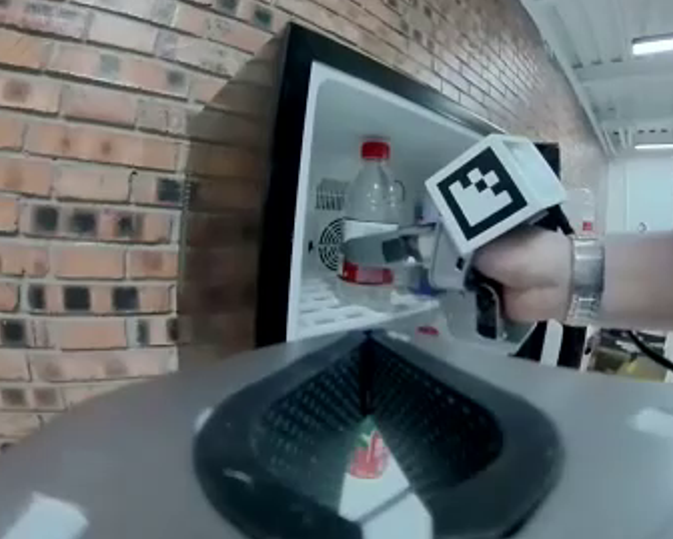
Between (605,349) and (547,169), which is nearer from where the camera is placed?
(547,169)

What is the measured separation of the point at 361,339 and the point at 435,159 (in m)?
0.364

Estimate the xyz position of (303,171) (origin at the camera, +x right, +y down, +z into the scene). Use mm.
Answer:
(-21, -60, 180)

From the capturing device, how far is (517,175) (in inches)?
6.91

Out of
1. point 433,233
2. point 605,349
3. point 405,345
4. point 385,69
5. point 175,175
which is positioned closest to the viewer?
point 405,345

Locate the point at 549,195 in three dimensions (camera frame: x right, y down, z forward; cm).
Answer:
(15.4, -4.6, 18.3)

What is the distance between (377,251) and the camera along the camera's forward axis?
0.284m

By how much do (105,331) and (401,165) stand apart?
0.562 meters

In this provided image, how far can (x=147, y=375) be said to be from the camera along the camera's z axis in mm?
513

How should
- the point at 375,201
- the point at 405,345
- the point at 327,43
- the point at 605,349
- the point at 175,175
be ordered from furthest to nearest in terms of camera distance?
the point at 605,349
the point at 175,175
the point at 375,201
the point at 327,43
the point at 405,345

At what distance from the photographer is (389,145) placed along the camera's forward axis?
32.9 cm

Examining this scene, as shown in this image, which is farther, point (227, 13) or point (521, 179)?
point (227, 13)

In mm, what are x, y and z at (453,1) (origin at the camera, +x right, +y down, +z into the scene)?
(436, -971, 775)

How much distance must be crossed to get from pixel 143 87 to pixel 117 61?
0.061m

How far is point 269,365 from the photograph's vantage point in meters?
0.094

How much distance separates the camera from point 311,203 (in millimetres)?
422

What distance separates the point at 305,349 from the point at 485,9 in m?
1.570

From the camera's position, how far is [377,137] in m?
0.302

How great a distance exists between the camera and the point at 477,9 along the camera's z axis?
878mm

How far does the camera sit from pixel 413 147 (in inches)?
13.38

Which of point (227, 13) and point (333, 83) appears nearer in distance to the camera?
point (333, 83)

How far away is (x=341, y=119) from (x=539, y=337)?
1.430 ft

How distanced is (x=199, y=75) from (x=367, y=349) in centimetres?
53.7
